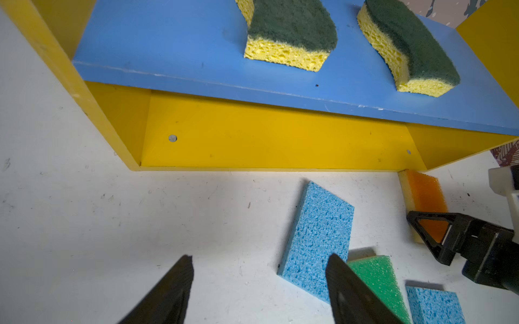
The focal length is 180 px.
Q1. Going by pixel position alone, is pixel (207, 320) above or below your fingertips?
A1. Below.

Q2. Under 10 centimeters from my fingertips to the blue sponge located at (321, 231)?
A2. Nope.

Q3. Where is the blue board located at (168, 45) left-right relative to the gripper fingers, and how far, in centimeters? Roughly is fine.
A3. Left: 5 centimeters.

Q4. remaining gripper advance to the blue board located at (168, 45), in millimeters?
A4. 71 millimeters.

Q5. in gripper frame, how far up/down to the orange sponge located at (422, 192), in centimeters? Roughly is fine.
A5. Down: 10 centimeters.

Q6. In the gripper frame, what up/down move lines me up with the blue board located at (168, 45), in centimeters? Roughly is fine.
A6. Up: 10 centimeters.

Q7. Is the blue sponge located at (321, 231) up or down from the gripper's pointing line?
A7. Down.

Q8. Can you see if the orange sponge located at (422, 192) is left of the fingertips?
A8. Nope.

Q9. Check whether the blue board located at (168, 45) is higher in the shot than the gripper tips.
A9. Yep.

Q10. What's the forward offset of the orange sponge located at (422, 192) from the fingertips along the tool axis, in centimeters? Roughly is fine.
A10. 19 centimeters.

